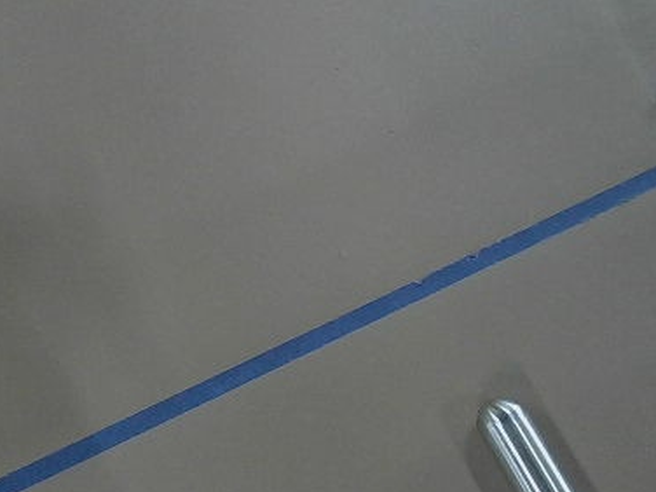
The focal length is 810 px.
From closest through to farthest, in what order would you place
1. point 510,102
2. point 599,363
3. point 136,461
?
point 136,461 → point 599,363 → point 510,102

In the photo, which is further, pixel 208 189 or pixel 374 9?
pixel 374 9

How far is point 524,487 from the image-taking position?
0.39 metres

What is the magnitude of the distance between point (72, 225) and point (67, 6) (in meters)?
0.12

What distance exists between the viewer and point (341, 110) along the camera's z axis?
431 millimetres

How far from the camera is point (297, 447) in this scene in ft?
1.28

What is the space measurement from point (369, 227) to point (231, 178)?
0.07 metres

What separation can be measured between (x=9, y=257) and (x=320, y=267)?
156 mm

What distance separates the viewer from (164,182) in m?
0.41

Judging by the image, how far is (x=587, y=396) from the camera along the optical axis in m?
0.41

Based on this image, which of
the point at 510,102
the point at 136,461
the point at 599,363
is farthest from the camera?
the point at 510,102

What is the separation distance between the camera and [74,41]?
16.89 inches

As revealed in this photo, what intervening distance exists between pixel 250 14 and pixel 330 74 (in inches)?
2.13

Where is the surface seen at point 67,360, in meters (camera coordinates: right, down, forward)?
(-0.128, 0.056, 0.391)

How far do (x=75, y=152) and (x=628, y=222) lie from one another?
0.29 meters

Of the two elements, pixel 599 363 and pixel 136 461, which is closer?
pixel 136 461

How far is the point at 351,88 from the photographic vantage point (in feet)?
1.43

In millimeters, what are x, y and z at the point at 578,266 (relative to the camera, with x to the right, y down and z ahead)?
(128, 10, 422)

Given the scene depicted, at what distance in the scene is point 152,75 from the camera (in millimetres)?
428

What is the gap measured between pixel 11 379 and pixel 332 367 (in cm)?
15.7

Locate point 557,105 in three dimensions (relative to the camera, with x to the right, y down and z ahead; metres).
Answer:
(0.122, -0.075, 0.441)

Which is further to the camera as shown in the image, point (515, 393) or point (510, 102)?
point (510, 102)

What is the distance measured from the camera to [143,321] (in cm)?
39.8
